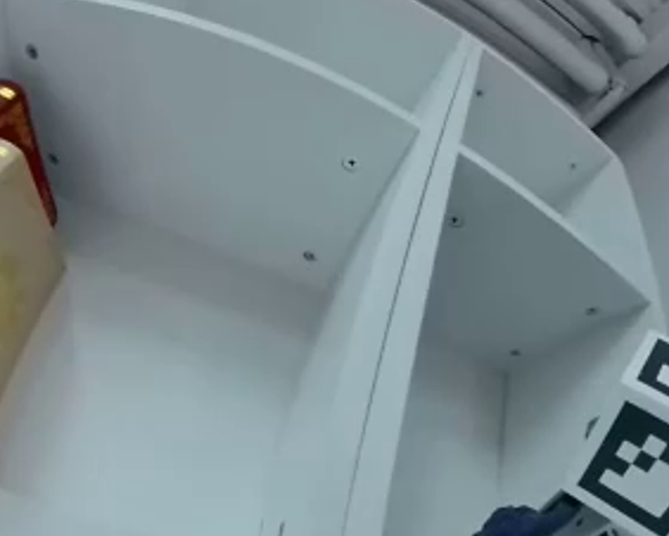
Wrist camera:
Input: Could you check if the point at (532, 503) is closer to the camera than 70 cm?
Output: yes
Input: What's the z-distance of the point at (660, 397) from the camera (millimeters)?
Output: approx. 98 mm
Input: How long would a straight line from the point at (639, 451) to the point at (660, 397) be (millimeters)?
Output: approx. 27 mm
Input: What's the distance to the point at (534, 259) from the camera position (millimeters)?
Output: approx. 310 mm
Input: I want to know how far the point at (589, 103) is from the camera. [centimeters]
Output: approx. 96.8 cm
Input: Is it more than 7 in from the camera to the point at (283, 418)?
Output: yes
